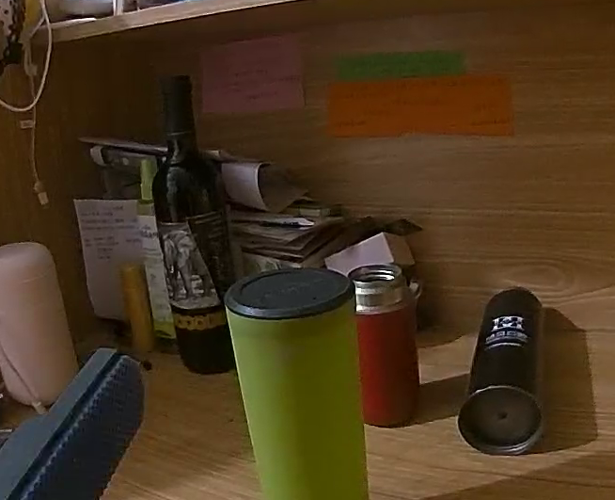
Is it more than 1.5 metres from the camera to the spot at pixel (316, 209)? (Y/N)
N
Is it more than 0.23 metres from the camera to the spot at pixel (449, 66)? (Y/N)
Y
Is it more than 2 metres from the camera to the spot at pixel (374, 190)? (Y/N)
N
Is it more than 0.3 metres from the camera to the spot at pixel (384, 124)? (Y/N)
Y
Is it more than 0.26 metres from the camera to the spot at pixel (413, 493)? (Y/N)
Y
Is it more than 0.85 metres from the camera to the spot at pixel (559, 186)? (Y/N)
N
